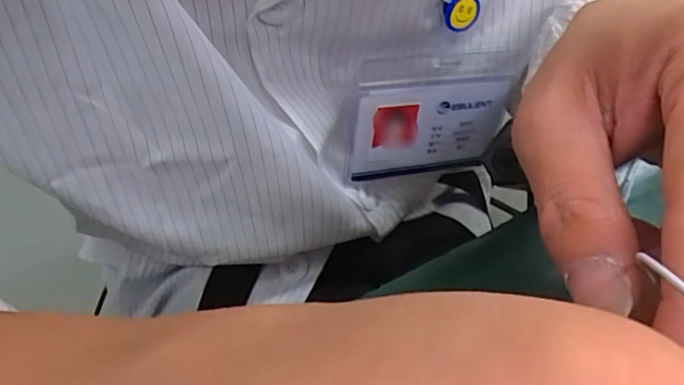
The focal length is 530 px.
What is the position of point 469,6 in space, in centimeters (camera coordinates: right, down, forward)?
(6.1, -9.0, 25.5)

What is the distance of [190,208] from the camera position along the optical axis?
0.264 meters

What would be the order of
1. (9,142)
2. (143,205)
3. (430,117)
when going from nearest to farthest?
(9,142)
(143,205)
(430,117)

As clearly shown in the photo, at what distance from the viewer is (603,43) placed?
0.142m

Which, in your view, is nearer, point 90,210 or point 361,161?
point 90,210

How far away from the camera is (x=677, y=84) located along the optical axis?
0.385 ft

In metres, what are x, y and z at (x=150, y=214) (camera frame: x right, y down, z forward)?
(-0.092, 0.010, 0.254)

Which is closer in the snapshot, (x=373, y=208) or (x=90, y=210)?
(x=90, y=210)

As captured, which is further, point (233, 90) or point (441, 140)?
point (441, 140)

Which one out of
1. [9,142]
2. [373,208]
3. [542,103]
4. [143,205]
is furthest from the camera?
[373,208]

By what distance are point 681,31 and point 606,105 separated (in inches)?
1.04

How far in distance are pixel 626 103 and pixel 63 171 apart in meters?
0.208

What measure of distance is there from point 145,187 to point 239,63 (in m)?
0.073

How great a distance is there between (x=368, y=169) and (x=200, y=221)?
0.101 metres

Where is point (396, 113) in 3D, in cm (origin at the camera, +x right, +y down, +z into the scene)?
(3.0, -4.4, 29.3)

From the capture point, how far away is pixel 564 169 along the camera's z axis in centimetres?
13.7

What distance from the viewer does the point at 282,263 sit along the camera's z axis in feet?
1.234

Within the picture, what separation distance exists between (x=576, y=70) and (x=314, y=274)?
0.865 ft

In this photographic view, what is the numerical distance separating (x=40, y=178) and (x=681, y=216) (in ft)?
0.723

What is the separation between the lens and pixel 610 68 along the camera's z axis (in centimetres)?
13.8

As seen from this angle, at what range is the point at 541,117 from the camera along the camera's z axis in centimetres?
14.7

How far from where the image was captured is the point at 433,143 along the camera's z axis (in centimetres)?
31.5

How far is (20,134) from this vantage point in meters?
0.204
